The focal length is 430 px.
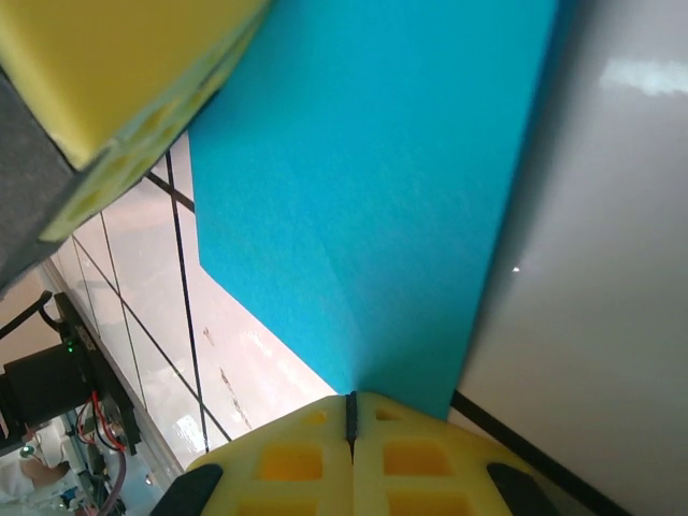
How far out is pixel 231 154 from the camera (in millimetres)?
103

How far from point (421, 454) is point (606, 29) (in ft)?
0.211

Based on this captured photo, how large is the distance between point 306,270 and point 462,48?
0.056 meters

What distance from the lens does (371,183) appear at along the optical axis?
2.85 inches

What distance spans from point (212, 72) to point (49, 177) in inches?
1.23

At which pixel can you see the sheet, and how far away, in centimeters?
(376, 194), 7.2 centimeters

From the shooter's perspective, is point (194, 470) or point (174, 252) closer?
point (194, 470)

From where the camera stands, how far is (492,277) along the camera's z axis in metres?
0.060

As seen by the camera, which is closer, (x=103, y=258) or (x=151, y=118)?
(x=151, y=118)

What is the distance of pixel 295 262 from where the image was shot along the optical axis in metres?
0.098

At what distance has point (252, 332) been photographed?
0.127 m

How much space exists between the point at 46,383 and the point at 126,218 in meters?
0.271

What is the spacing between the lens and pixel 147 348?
23.8cm

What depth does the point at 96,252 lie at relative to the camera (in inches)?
10.40

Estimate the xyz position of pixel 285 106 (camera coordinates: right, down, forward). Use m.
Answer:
(-0.011, -0.030, 0.083)

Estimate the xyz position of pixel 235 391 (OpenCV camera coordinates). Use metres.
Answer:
(-0.039, 0.046, 0.152)

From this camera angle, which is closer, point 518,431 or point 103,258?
point 518,431

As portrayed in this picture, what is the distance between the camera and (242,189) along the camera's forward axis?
4.13 inches
